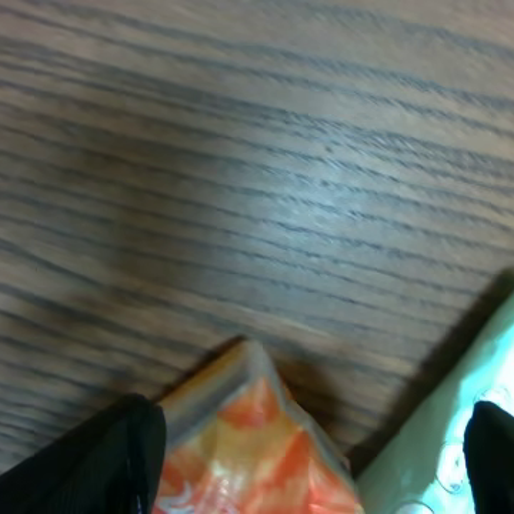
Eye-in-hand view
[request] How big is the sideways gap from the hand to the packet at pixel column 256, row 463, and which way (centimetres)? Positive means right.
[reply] -1.1
